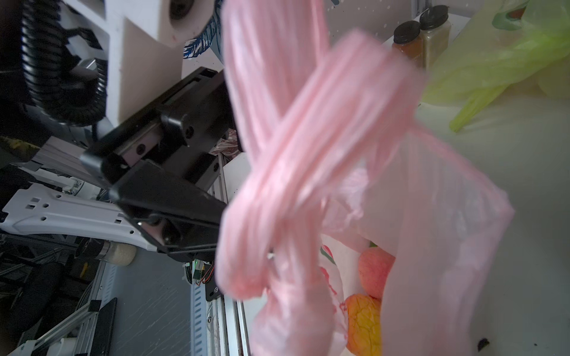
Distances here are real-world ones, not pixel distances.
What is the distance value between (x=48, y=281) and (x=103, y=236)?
147.6 centimetres

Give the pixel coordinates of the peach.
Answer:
(374, 270)

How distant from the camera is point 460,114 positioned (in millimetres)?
324

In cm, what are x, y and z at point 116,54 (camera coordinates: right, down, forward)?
(-7.0, -4.6, 8.2)

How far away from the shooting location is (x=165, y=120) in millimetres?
112

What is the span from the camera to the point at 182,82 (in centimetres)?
12.9

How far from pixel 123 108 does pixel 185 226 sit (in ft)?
0.218

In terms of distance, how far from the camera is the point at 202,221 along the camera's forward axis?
10.0 cm

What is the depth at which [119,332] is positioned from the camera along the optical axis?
516 millimetres

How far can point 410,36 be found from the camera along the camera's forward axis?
1.215ft

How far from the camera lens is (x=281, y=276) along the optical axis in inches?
2.66

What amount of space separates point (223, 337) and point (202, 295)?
102mm

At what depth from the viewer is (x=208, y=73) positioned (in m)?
0.143

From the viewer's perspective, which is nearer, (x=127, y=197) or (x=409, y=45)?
(x=127, y=197)

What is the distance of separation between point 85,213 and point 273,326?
0.401 metres

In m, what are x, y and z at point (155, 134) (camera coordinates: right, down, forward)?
(-0.073, -0.021, 0.111)

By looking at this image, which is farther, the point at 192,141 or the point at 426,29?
the point at 426,29
